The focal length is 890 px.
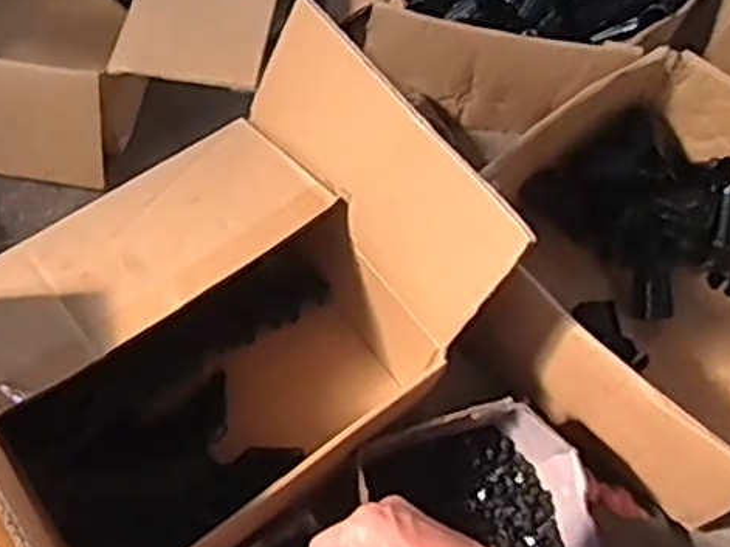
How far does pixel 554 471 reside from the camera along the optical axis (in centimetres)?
75.0

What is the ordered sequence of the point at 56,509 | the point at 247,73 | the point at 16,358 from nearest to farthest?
the point at 16,358, the point at 56,509, the point at 247,73

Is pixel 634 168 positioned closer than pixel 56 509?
No

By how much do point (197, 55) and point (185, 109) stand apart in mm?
106

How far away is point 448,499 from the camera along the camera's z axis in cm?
78.1

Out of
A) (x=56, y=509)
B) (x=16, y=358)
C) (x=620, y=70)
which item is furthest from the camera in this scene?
(x=620, y=70)

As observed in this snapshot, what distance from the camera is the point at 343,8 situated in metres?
0.893

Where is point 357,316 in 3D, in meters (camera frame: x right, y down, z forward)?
(-0.008, 0.039, 0.819)

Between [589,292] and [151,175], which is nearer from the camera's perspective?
[151,175]

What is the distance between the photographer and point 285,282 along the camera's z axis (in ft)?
2.662

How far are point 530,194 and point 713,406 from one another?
0.251 m

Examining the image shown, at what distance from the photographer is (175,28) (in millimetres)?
789

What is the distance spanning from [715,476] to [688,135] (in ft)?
1.172

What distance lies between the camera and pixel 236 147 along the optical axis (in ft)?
2.420

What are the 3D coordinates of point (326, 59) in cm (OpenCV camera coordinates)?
(-3.0, -16.5, 67.3)

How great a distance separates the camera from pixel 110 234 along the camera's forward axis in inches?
27.05

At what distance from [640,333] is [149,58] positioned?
0.518m

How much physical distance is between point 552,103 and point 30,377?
0.572 meters

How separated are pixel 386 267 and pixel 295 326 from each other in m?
0.140

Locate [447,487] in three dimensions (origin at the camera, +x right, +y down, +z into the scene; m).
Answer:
(0.068, 0.181, 0.784)

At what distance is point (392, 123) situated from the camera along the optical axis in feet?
2.102

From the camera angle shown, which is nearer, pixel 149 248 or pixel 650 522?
pixel 149 248

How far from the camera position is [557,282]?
864mm
